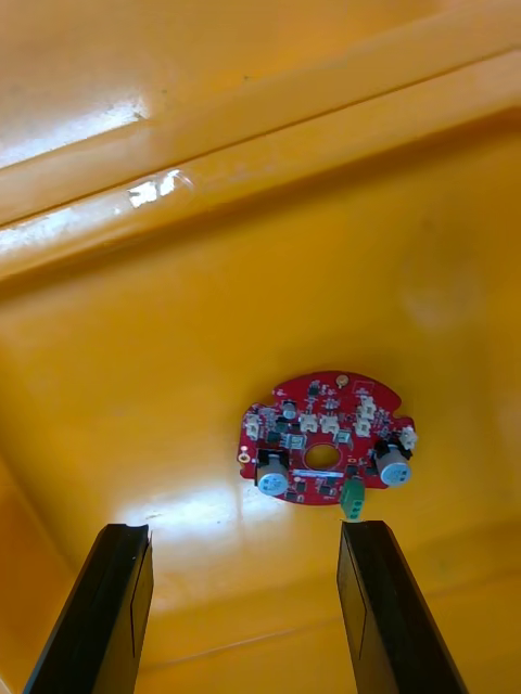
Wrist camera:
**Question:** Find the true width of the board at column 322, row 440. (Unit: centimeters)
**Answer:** 8.8 centimeters

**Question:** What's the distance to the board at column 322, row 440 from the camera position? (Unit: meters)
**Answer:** 0.226 meters

